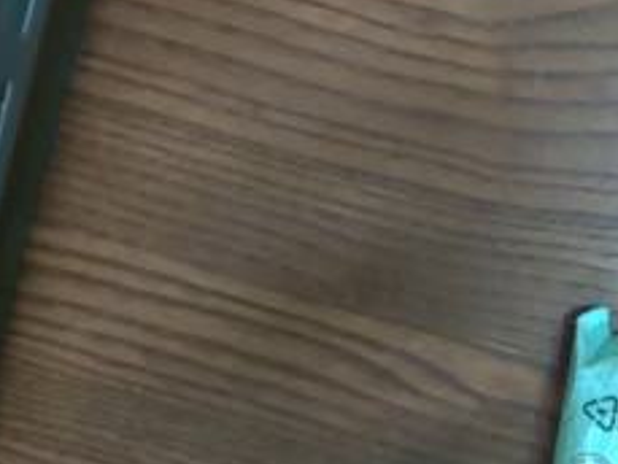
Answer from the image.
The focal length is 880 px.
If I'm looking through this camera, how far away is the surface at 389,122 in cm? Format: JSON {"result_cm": 25.4}
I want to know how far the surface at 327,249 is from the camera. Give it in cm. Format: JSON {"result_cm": 25.8}
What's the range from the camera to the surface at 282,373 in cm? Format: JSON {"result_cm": 26.1}
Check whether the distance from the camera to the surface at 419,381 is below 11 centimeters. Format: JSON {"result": false}
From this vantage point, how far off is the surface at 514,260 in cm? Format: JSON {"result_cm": 24.3}
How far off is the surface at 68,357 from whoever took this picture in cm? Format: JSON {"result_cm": 27.9}
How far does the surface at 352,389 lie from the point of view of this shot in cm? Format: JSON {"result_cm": 25.5}
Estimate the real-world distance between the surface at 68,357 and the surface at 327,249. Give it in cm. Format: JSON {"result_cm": 8.5}
